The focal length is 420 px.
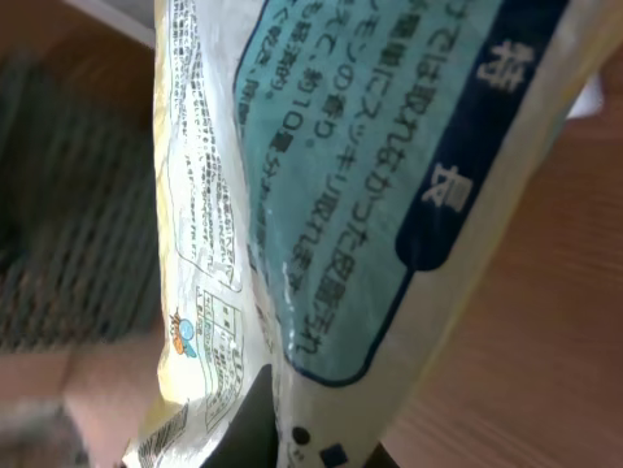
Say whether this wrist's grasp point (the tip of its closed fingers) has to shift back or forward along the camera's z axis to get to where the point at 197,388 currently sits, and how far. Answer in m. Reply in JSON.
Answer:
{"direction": "forward", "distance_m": 0.034}

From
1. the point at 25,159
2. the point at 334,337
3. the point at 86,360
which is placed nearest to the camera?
the point at 334,337

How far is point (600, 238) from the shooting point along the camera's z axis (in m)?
0.309

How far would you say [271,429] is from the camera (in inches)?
2.68

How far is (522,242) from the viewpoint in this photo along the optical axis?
345 millimetres

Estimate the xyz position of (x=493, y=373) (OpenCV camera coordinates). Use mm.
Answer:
(145, 111, 337)

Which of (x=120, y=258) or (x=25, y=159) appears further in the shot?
(x=120, y=258)

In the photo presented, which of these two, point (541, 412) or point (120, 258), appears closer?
point (541, 412)

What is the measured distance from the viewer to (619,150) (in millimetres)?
313

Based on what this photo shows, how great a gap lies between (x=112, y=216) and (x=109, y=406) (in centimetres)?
36.7

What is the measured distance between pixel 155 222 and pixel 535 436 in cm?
58.1

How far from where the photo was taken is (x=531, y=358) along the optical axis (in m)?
0.323

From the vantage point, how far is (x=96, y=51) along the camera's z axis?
2.156ft

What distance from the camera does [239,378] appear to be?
0.118m

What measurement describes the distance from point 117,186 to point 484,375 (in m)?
0.539

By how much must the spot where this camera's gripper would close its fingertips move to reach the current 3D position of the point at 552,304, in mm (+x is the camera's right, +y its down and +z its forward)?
(184, 19, 226)

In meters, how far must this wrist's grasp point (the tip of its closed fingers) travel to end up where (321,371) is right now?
0.029

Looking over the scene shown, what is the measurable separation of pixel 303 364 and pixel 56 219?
1.990 ft

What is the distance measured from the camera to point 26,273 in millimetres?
560

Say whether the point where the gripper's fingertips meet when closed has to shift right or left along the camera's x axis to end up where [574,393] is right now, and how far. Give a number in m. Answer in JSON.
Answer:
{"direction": "right", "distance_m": 0.188}

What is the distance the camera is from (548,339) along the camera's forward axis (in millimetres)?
317

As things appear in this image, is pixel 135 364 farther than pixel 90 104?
Yes

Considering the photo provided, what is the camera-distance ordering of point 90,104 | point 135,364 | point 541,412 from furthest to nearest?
point 135,364
point 90,104
point 541,412

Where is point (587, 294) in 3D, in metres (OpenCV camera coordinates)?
(0.199, 0.044, 0.307)

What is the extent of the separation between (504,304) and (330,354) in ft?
1.038

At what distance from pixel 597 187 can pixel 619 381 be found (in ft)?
0.449

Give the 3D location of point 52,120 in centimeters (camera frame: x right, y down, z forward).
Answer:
(-33.6, -14.7, 53.3)
